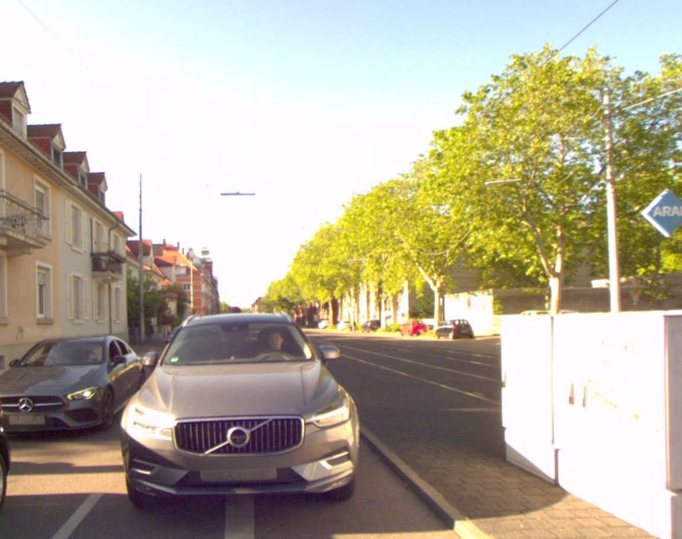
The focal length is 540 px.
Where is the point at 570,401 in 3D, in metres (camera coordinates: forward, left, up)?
(4.46, -1.68, -1.03)

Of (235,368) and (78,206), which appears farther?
(78,206)

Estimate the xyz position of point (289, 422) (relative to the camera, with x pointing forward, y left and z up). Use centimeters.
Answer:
(389, 40, -113)

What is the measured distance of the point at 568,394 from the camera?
451cm

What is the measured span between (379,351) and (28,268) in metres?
15.4

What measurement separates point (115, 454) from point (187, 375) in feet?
7.86

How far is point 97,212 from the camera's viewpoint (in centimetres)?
2570

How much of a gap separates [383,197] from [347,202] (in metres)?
12.6

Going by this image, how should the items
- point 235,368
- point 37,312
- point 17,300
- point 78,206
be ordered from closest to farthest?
1. point 235,368
2. point 17,300
3. point 37,312
4. point 78,206

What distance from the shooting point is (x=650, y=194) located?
30235 mm

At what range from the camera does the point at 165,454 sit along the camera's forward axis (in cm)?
348

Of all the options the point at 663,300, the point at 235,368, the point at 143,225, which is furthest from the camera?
the point at 663,300

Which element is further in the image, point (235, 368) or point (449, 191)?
point (449, 191)

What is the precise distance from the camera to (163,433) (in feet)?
12.0

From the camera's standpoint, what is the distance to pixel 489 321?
4531 cm

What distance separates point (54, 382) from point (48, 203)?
14824 millimetres

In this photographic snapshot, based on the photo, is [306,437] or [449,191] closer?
[306,437]

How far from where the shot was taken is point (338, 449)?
3907mm

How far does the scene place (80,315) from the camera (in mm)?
23077

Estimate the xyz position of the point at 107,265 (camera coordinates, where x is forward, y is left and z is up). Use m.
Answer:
(27.74, 12.88, 0.27)

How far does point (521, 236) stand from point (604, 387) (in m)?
35.8

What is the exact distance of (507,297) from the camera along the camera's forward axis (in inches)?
1855

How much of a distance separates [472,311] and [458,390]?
39.7 m
